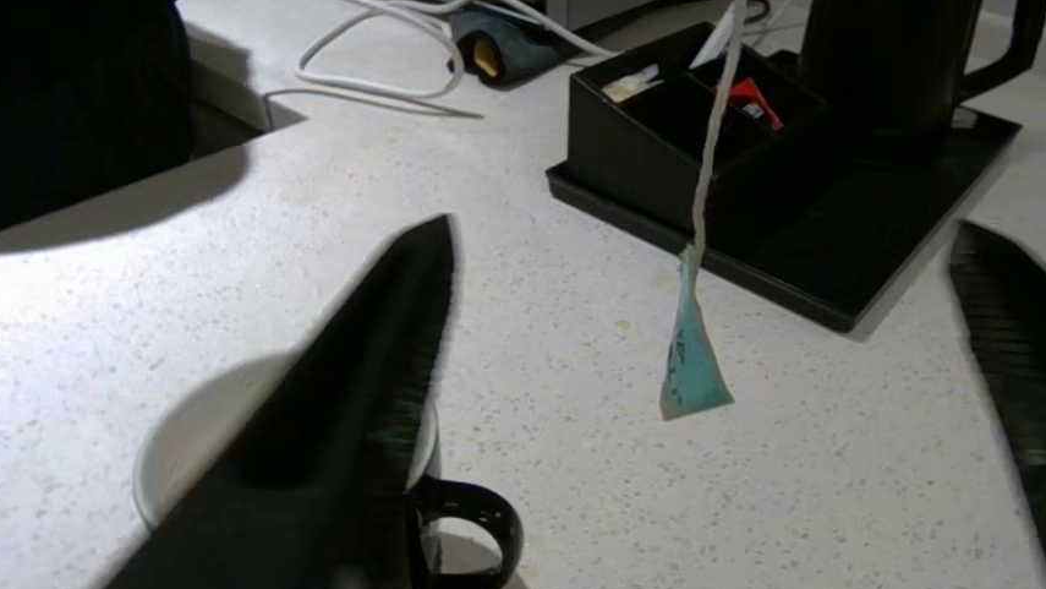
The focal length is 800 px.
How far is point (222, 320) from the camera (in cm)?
43.4
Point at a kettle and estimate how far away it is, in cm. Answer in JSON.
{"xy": [894, 4], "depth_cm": 56.7}
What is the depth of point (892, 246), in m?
0.526
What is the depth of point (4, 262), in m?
0.457
